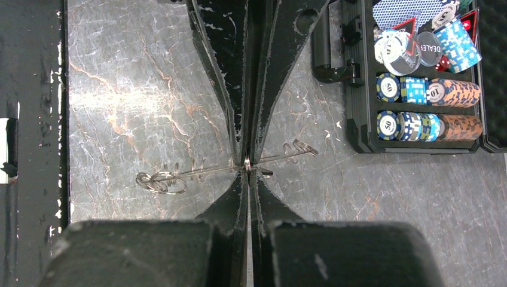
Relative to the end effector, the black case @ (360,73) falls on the right.
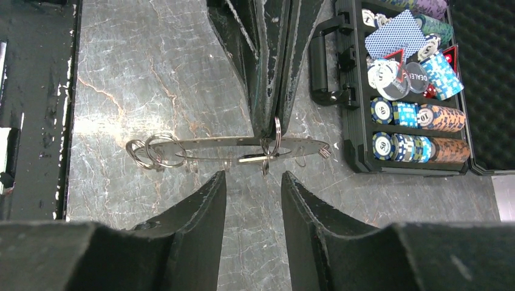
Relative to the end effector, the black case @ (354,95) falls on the right.
